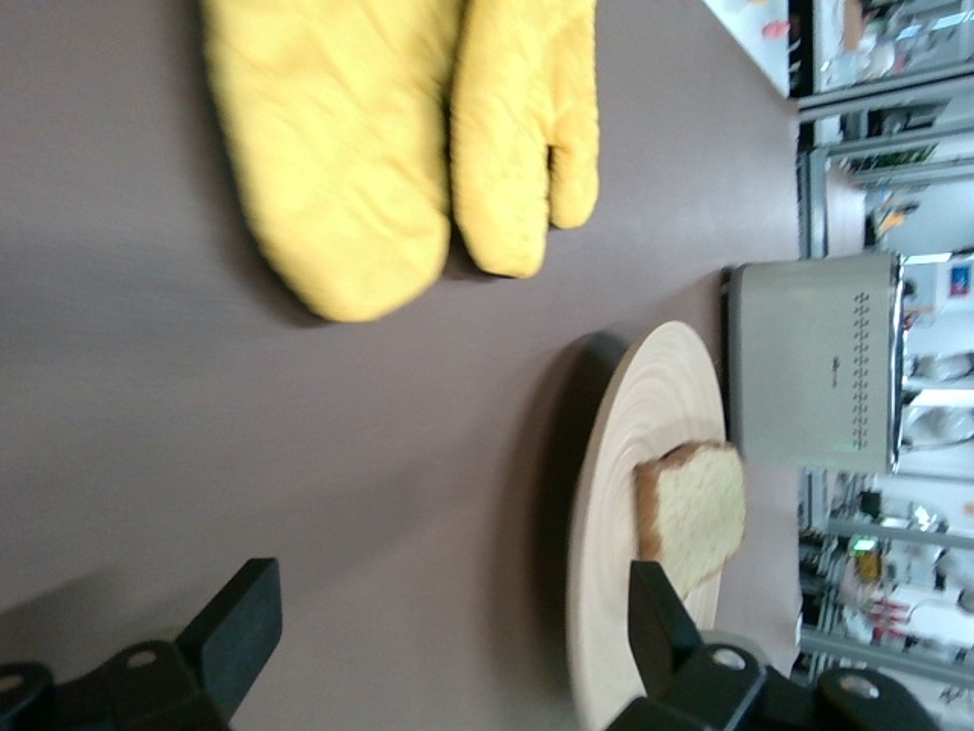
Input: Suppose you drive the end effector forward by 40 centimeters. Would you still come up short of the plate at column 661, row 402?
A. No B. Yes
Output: A
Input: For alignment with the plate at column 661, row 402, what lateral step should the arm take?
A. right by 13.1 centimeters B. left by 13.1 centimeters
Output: A
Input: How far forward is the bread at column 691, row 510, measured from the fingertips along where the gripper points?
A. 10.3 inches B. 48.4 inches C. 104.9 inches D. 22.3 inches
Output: A
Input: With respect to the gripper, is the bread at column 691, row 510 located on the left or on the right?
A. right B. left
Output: A
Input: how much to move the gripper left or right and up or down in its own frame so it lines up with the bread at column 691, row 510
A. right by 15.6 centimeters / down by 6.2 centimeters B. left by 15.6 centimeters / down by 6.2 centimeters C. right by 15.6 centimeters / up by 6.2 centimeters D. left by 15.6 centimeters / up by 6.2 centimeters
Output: A
